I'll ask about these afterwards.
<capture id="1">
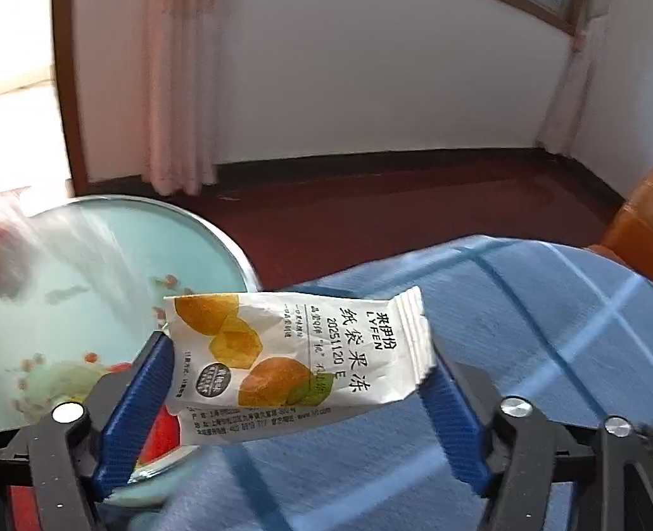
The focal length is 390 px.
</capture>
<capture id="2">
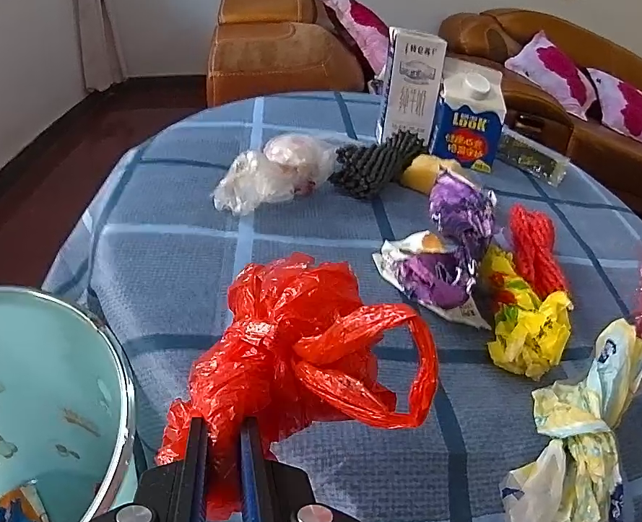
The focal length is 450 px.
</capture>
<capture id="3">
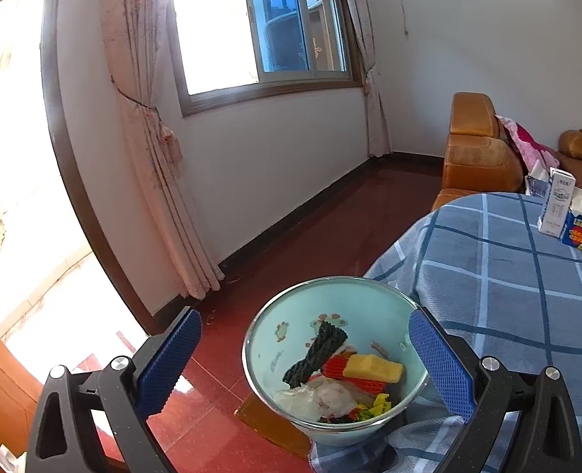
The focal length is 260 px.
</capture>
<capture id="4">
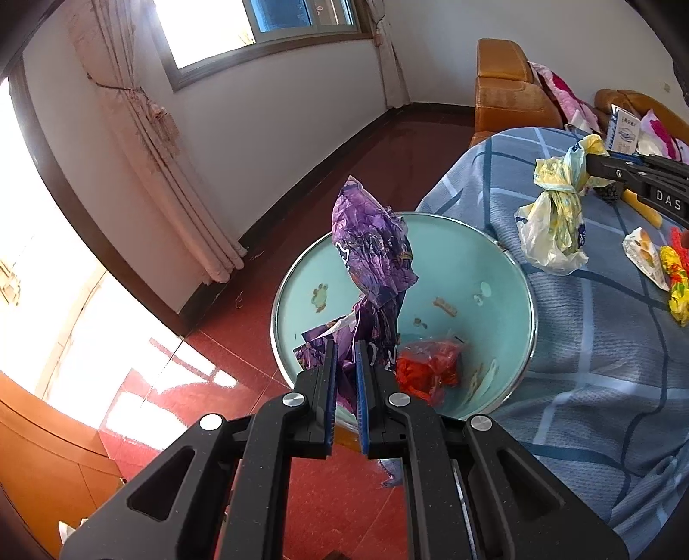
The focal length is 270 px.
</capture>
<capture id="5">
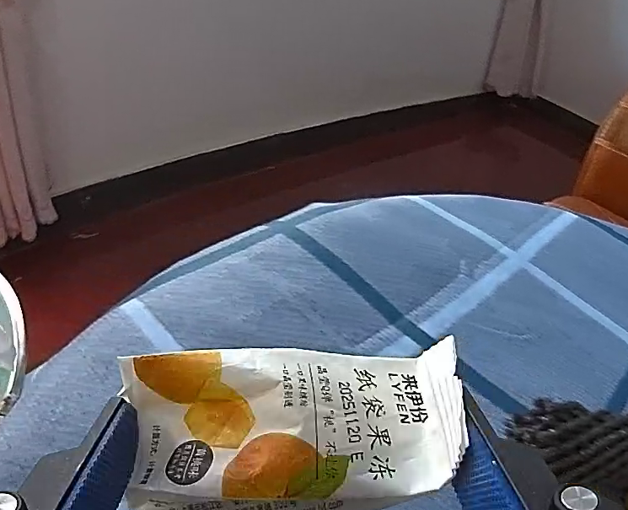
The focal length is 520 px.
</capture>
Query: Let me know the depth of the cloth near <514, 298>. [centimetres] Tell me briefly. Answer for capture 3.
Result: Close to 24.7 centimetres.
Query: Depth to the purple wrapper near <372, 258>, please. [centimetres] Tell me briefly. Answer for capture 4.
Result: Estimated at 15.6 centimetres.
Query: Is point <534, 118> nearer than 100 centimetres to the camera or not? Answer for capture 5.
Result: No
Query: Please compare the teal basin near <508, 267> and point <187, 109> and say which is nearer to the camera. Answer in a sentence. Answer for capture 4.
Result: Pretty sure it's the teal basin near <508, 267>.
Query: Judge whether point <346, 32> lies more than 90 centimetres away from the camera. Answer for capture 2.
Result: Yes
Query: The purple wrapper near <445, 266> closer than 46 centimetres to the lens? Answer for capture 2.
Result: Yes
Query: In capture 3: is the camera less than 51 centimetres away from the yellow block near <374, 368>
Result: Yes
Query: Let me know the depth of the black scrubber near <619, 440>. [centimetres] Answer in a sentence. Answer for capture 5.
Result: It's 18.7 centimetres away.
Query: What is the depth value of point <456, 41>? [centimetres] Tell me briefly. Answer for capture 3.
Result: Around 155.8 centimetres.
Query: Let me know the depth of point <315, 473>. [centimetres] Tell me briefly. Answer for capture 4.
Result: Approximately 61.0 centimetres.
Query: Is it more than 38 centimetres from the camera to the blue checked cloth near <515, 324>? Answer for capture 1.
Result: No
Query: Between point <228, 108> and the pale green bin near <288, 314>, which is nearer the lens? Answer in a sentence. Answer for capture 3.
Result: The pale green bin near <288, 314> is in front.
